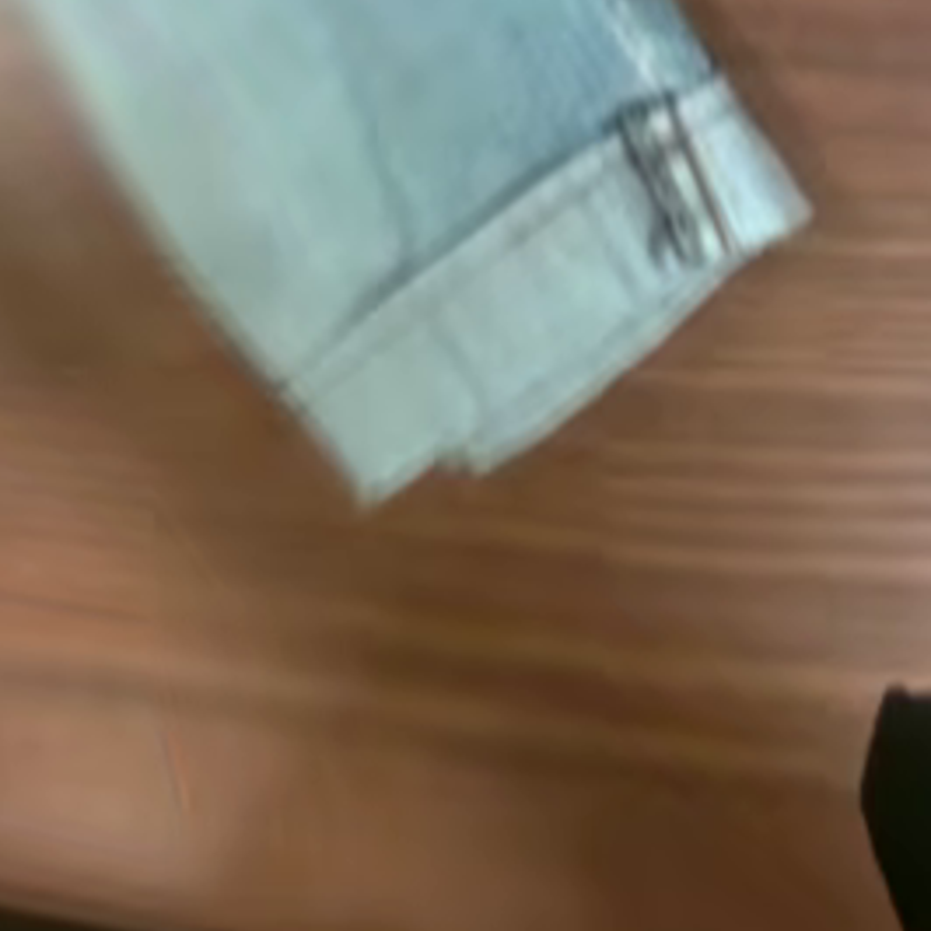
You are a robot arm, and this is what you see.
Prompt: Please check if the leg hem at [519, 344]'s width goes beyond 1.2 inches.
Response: yes

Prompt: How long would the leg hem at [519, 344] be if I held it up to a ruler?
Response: 5.0 inches

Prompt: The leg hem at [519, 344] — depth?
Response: 10.8 inches

